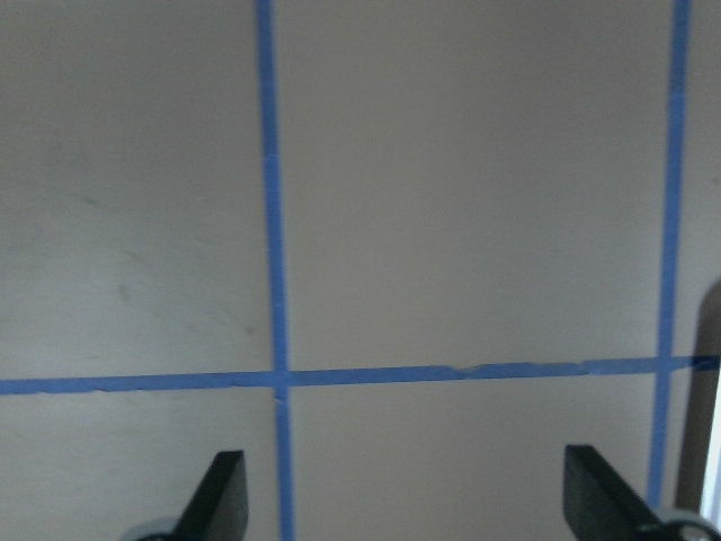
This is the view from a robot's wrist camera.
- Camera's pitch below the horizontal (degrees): 81
